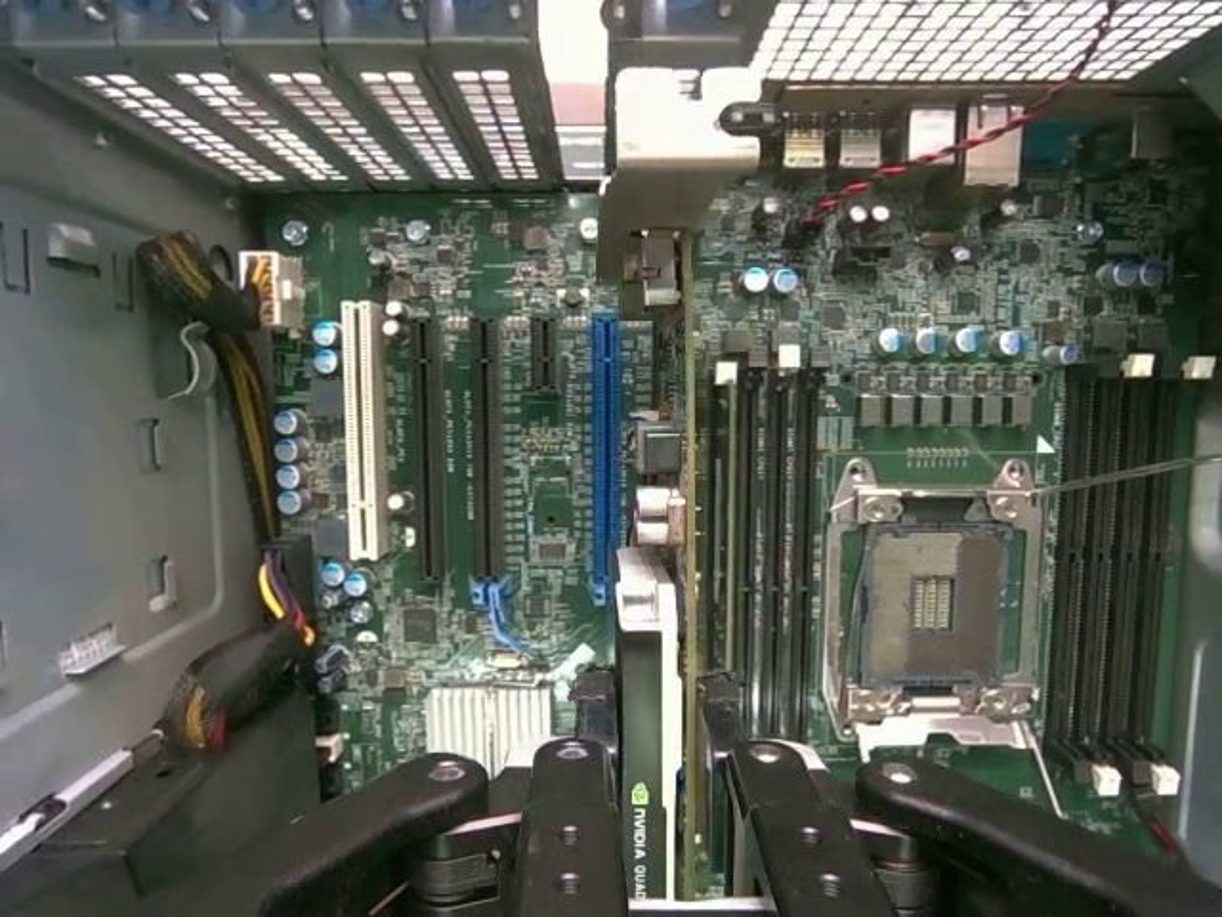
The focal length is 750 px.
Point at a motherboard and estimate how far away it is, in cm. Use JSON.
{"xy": [927, 354], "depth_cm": 25.4}
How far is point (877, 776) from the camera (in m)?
0.099
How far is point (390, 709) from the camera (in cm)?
27.1
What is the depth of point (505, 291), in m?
0.258
